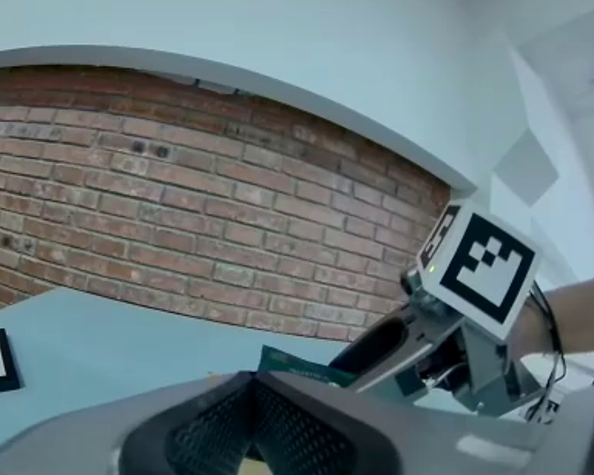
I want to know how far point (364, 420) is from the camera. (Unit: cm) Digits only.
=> 6.4
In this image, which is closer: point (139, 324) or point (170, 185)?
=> point (139, 324)
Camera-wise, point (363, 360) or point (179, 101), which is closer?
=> point (363, 360)
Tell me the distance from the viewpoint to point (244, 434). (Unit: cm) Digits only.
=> 8.5
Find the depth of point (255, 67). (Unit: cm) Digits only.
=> 51.5
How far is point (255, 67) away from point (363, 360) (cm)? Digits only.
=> 64.5
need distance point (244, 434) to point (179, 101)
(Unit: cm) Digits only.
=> 75.6
